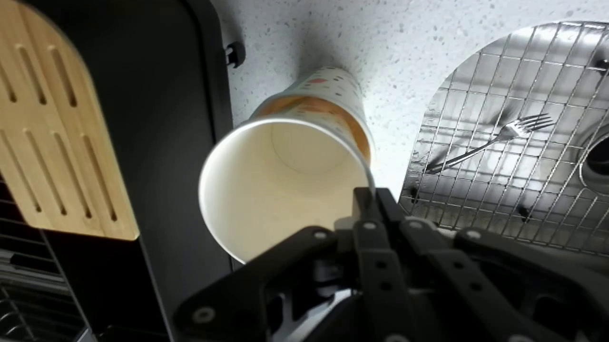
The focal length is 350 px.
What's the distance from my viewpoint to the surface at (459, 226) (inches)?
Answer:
24.9 inches
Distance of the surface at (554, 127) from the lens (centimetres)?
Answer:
51.5 centimetres
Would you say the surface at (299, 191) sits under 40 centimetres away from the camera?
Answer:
yes
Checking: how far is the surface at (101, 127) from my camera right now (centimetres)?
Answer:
14.2 centimetres
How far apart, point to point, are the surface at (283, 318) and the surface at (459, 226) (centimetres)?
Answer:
60.4 centimetres
